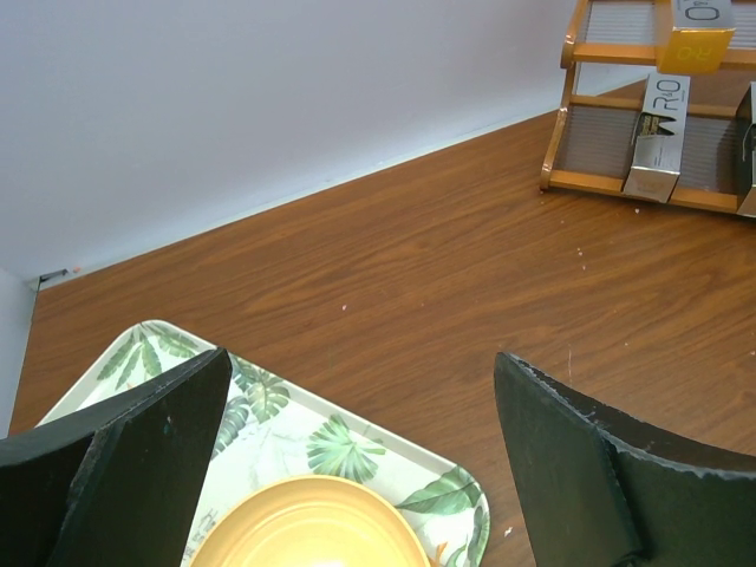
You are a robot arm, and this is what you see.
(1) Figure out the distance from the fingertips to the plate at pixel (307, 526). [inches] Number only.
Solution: 11.3
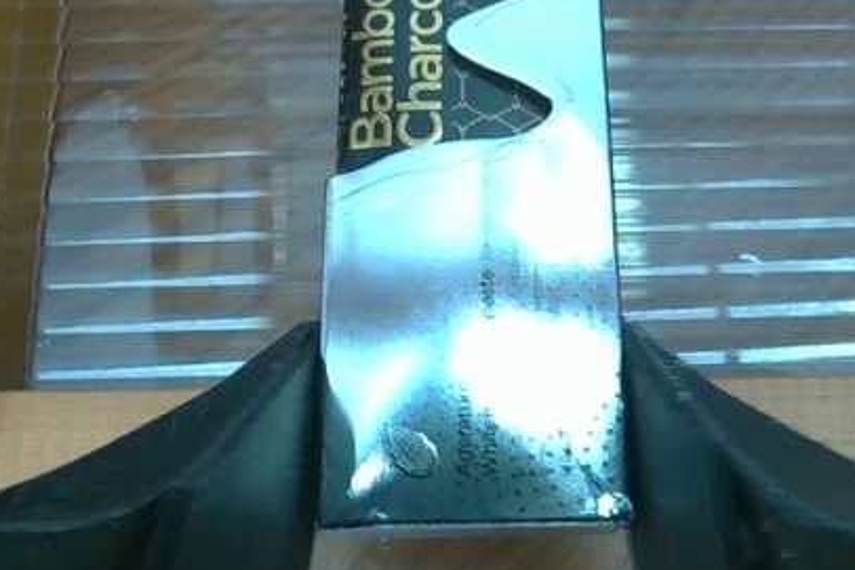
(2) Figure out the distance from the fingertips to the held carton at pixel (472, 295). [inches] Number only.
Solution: 0.8
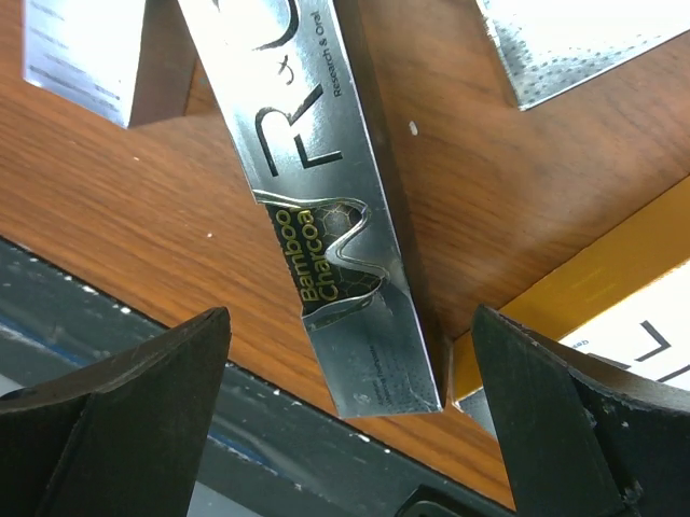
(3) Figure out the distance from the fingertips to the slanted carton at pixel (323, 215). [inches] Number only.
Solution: 1.4
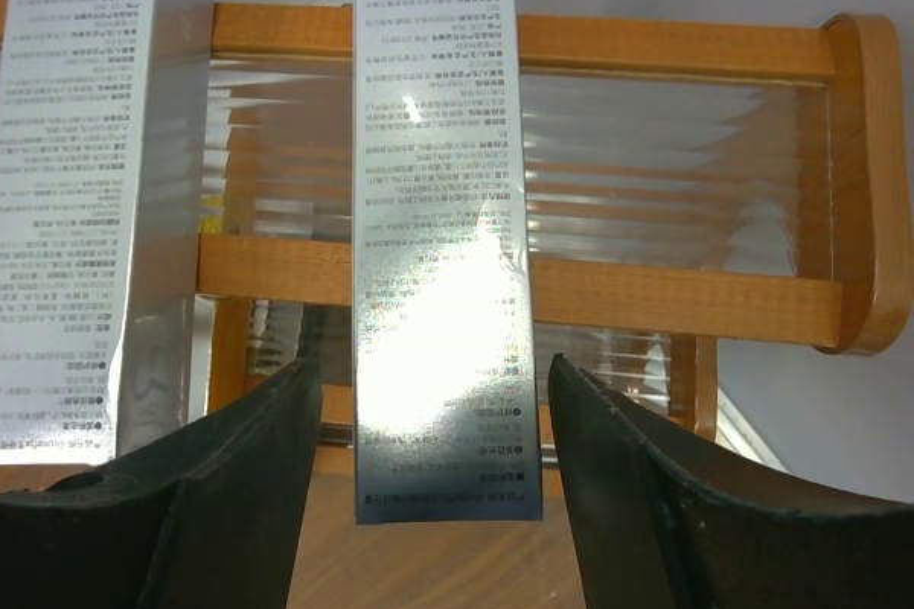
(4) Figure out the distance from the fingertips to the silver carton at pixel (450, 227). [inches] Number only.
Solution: 1.4
